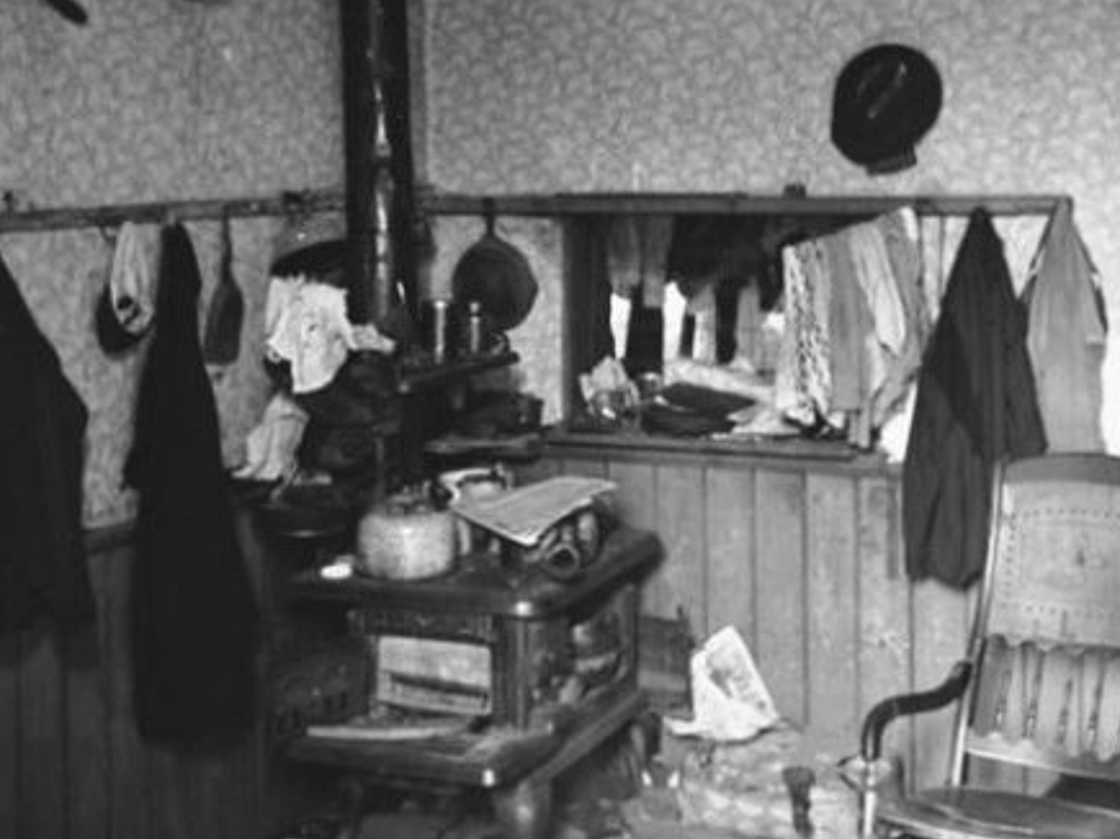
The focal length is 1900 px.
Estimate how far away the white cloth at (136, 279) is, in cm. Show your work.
Edge pixels: (137, 221), (124, 336)
True span ≈ 29.4 cm
Apparent span = sqrt((137 - 124)^2 + (336 - 221)^2) = 116 px
Distance from the camera = focal length * true span / apparent span = 1900 * 29.4 / 116 = 481.6 cm
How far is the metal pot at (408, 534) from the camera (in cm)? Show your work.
Edge pixels: (356, 539), (461, 539)
True span ≈ 28.4 cm
Apparent span = 461 - 356 = 105 px
Distance from the camera = focal length * true span / apparent span = 1900 * 28.4 / 105 = 513.9 cm
